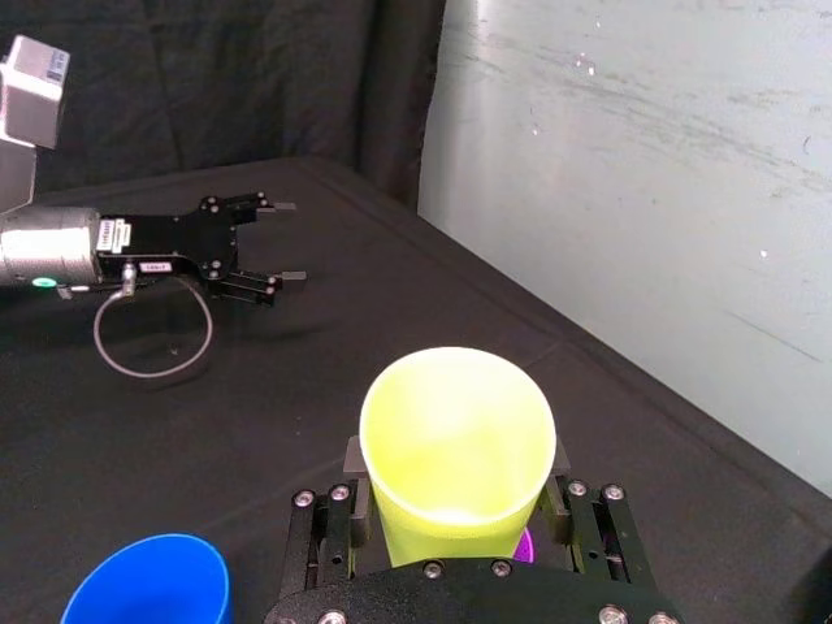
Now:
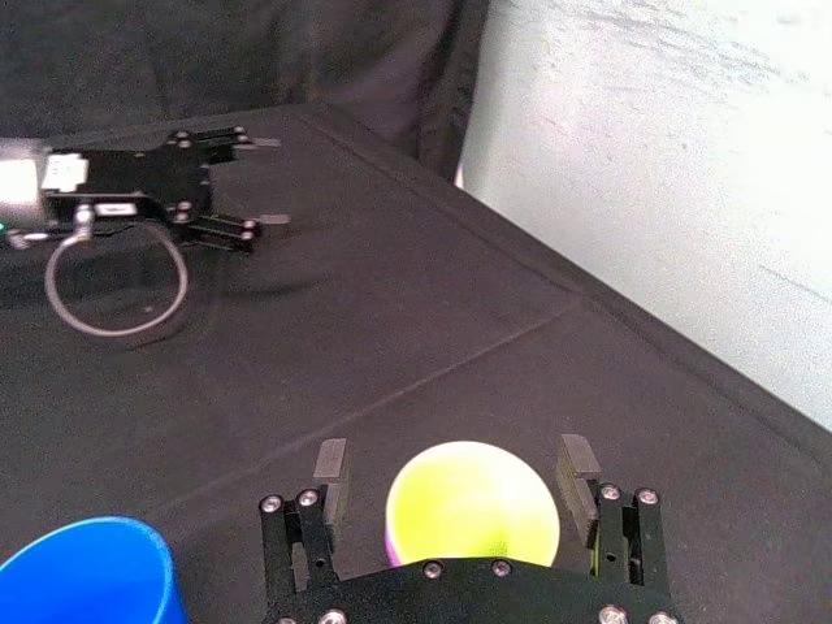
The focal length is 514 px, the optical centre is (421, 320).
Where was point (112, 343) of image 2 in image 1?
[146, 384]
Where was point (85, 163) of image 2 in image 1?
[129, 227]
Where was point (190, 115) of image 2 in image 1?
[203, 166]
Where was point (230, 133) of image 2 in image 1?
[253, 198]
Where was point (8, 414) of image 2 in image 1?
[58, 447]
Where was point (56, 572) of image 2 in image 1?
[133, 578]
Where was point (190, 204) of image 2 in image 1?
[220, 263]
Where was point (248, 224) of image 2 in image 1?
[271, 280]
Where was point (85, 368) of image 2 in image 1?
[122, 406]
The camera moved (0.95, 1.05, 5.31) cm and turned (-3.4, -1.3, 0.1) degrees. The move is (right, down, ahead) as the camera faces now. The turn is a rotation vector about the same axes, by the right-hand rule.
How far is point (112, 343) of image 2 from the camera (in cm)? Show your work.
Same point in image 1: (146, 384)
Lens distortion: small
Corrected for the turn = (146, 384) rotated by (3.4, 1.3, -0.1) degrees = (162, 353)
Shift in x = 162 - 112 = 50 px
Pixels from centre = 162 - 421 = -259 px
Depth = (focal length * move right - pixels from centre * move ahead) / shift = (514 * 0.95 - (-259) * 5.31) / 50 = (488.3 - (-1375.29)) / 50 = 1863.59 / 50 = 37.3 cm
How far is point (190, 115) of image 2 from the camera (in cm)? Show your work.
Same point in image 1: (203, 166)
Lens distortion: small
Corrected for the turn = (203, 166) rotated by (3.4, 1.3, -0.1) degrees = (212, 134)
Shift in x = 212 - 190 = 22 px
Pixels from centre = 212 - 421 = -209 px
Depth = (focal length * move right - pixels from centre * move ahead) / shift = (514 * 0.95 - (-209) * 5.31) / 22 = (488.3 - (-1109.79)) / 22 = 1598.09 / 22 = 72.6 cm
